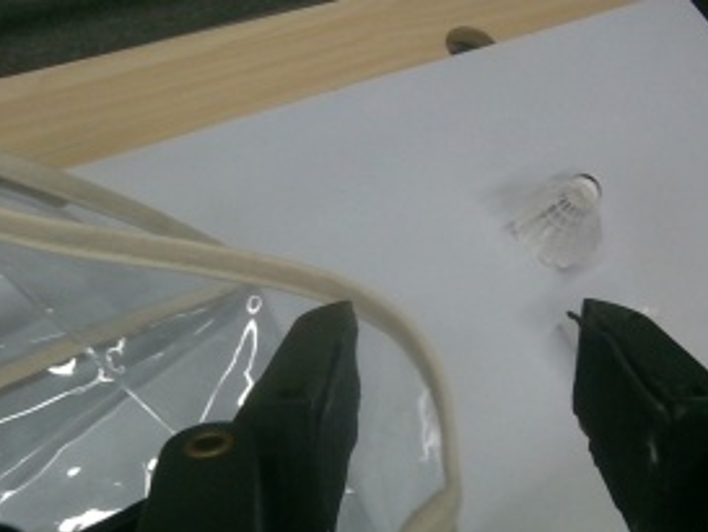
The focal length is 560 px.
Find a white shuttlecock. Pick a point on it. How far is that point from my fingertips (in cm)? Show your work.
Where the fingertips would meet: at (461, 348), depth ~ 11.4 cm
White shuttlecock: at (556, 227), depth ~ 41.7 cm
Ahead = object depth - fingertip depth = 41.7 - 11.4 = 30.3 cm
Right of the fingertips ~ 9.6 cm
Down from the fingertips ~ -7.0 cm
Distance = sqrt(ahead**2 + right**2 + down**2) = sqrt(30.3**2 + 9.6**2 + (-7.0)**2) = 32.5 cm
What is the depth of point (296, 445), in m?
0.071
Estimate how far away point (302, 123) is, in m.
0.405
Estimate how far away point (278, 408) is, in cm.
7.1
